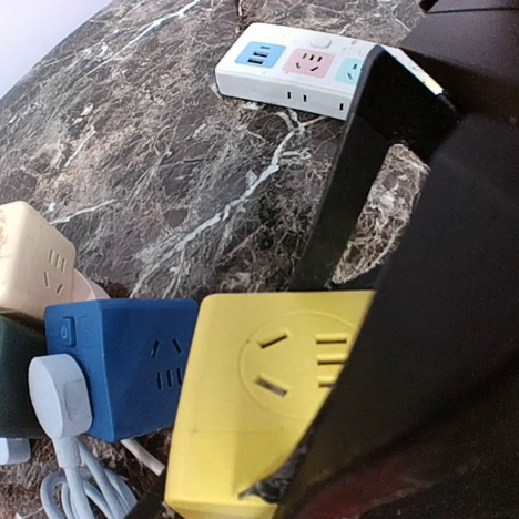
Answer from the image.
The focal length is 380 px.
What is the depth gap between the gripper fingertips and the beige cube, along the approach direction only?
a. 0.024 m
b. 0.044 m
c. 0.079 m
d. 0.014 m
c. 0.079 m

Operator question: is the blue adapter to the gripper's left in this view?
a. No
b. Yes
b. Yes

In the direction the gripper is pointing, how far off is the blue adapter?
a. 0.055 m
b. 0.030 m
a. 0.055 m

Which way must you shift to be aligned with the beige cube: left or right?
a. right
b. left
b. left

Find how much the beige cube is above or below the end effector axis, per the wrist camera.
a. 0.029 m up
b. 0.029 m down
a. 0.029 m up

